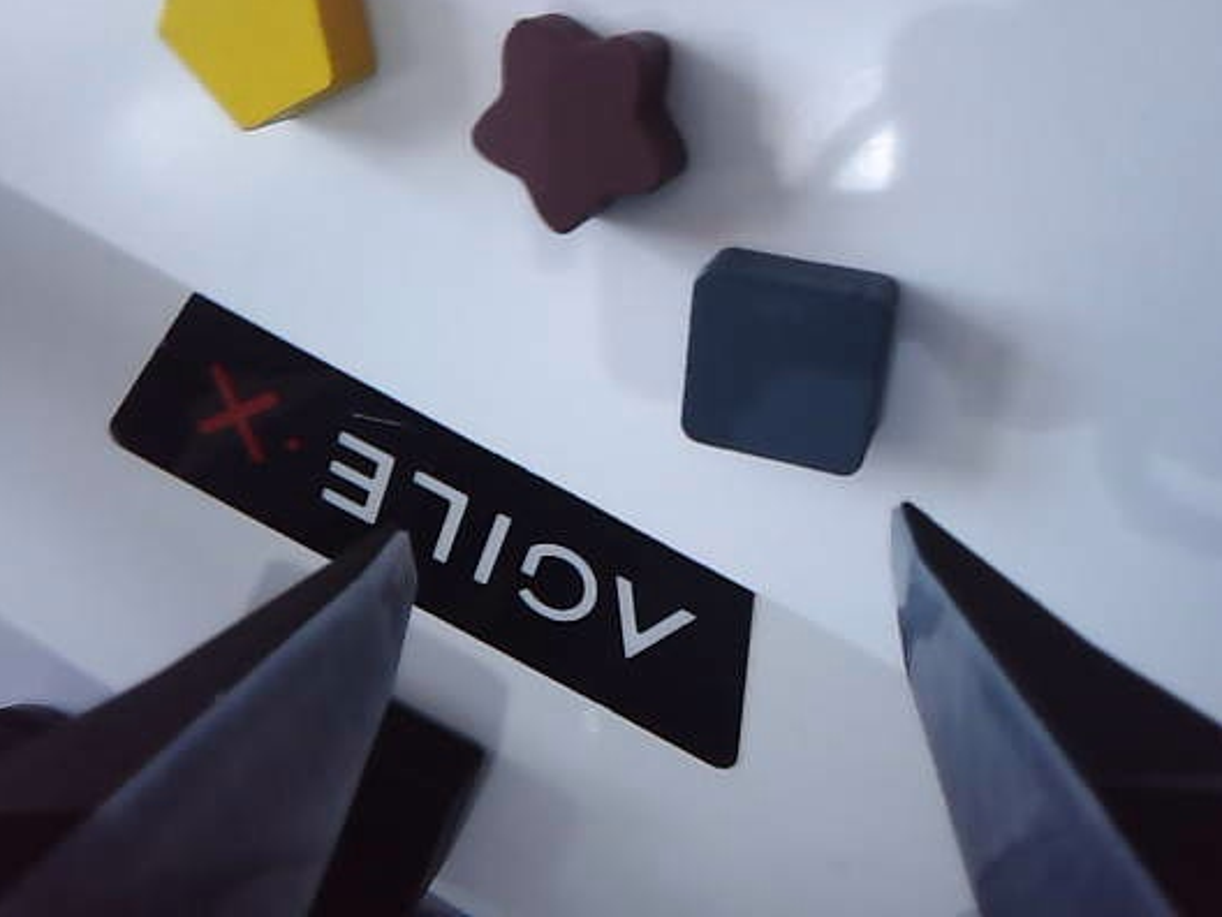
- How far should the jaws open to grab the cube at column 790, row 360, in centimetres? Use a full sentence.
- The breadth of the cube at column 790, row 360 is about 3.2 centimetres.
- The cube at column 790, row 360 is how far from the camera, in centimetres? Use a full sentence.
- The depth of the cube at column 790, row 360 is 16.2 centimetres.
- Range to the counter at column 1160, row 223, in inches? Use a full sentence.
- Measured from the camera, the counter at column 1160, row 223 is 5.9 inches away.
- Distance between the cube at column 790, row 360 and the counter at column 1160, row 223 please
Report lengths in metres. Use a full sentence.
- The segment joining the cube at column 790, row 360 and the counter at column 1160, row 223 has a length of 0.057 metres.
